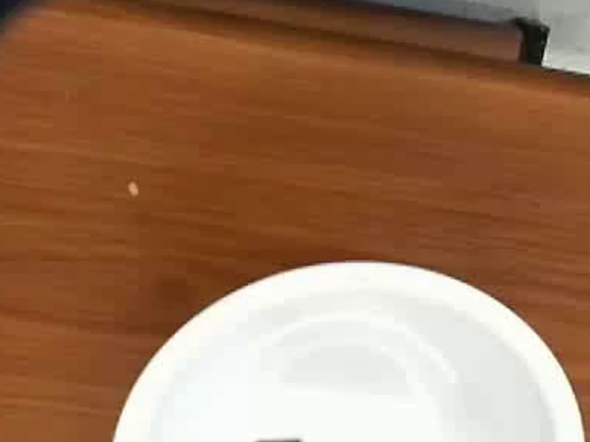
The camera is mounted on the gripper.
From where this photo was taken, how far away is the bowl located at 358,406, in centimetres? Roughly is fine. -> 53 centimetres.
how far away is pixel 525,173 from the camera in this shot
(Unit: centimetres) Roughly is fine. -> Estimated at 50 centimetres.
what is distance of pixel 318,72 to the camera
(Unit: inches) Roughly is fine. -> I'd estimate 19 inches.
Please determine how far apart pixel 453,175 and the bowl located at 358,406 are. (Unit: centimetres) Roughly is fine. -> About 12 centimetres.
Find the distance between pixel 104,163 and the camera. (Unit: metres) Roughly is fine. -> 0.50 metres from the camera.
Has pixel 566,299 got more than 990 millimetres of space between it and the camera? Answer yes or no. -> No
